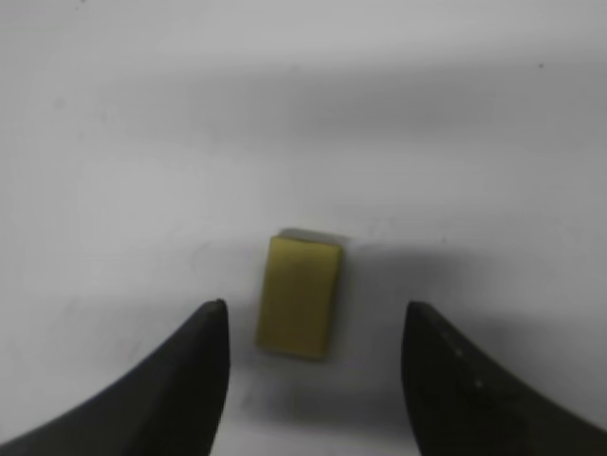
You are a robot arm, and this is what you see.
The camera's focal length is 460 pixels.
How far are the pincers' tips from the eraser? 0.6 inches
